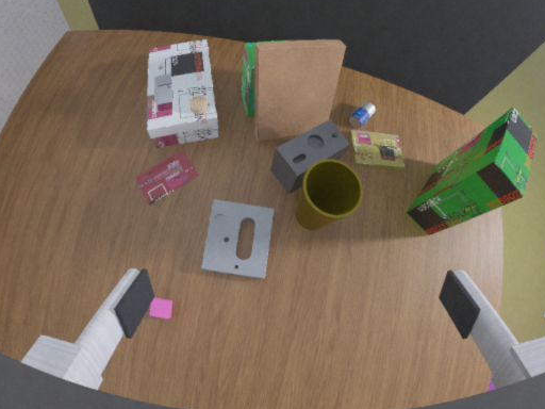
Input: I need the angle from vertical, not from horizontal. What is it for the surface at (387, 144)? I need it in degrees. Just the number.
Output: 87
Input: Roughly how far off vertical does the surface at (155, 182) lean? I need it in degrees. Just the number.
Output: 90
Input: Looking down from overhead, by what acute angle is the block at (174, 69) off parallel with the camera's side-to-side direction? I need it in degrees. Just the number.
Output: 78
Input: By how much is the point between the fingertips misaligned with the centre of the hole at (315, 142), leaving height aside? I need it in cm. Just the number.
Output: 21
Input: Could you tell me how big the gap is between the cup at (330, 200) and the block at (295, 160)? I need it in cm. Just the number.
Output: 1
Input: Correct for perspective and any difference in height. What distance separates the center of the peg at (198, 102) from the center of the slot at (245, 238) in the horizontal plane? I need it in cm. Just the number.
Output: 20
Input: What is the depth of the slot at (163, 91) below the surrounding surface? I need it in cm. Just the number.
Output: 3
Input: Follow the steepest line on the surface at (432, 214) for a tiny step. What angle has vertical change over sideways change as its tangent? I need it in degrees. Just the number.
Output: 90
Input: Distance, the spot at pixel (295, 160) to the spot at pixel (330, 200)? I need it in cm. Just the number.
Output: 8
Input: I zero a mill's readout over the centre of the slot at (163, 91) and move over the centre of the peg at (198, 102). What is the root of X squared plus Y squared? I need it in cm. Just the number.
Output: 7
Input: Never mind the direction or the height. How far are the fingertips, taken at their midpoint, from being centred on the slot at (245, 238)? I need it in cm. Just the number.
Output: 8
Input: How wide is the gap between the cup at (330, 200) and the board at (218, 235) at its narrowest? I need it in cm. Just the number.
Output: 3
